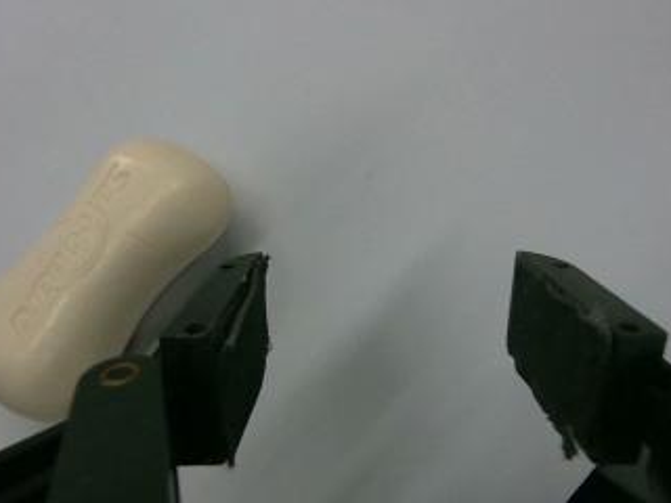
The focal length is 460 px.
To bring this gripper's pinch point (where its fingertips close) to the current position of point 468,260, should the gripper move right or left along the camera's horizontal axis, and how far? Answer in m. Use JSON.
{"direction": "right", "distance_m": 0.029}

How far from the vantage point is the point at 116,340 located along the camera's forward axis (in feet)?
0.46

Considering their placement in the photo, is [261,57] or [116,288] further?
[261,57]

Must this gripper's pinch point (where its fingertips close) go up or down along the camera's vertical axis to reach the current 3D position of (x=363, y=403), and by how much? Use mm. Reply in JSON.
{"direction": "down", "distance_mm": 40}

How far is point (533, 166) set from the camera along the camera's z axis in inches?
6.19

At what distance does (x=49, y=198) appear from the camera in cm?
18.0

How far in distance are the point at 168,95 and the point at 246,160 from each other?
4.9cm

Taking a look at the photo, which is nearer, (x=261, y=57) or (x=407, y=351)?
(x=407, y=351)

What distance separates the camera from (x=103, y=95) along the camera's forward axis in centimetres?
19.4

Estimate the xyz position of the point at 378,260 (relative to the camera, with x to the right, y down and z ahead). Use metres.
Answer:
(0.015, 0.003, 0.152)

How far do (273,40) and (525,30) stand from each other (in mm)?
104

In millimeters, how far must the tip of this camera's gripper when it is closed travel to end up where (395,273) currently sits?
38

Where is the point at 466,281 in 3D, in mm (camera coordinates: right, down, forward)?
(43, 10, 146)

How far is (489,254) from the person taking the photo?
14.8cm

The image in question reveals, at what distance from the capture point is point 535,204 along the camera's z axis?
0.498ft

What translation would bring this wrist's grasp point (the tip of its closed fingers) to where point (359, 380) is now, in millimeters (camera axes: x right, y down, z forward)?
(-7, 33, 28)

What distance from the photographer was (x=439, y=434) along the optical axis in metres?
0.13

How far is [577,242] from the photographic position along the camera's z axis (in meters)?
0.14

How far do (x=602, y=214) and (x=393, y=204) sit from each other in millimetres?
70

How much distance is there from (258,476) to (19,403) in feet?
0.23

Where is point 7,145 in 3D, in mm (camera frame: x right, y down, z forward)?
(-136, -44, 192)

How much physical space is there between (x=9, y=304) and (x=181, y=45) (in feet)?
0.41

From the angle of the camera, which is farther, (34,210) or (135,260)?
(34,210)

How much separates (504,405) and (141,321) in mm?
116

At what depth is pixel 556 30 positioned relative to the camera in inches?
6.99
